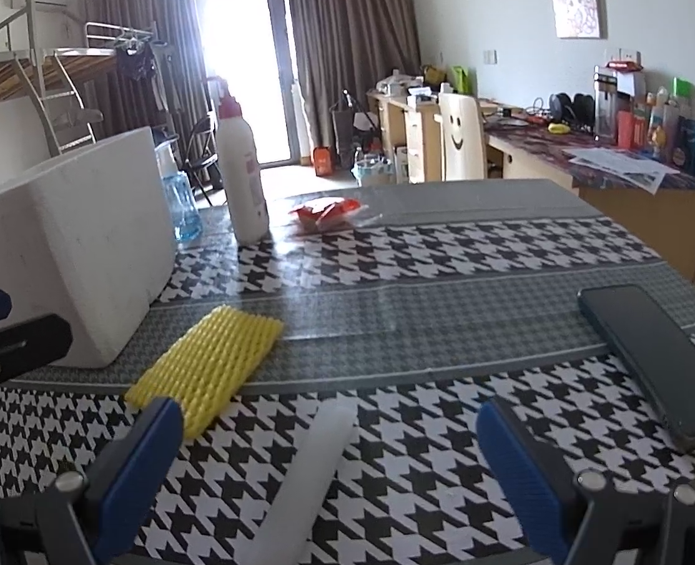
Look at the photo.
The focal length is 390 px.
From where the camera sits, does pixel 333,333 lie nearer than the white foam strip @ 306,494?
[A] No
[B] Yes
[A]
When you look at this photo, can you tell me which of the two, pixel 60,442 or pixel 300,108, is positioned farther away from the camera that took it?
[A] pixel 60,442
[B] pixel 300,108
[B]
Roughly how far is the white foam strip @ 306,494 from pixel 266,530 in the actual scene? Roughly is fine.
3 cm.
